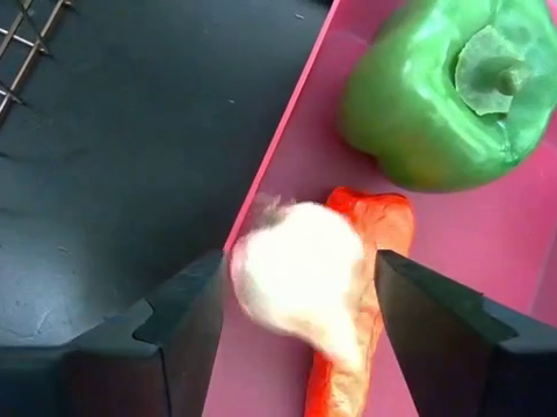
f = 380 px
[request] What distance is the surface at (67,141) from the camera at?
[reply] 172mm
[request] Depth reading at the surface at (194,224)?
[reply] 181mm
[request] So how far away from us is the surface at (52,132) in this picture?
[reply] 170mm
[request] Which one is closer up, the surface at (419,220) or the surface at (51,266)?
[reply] the surface at (51,266)
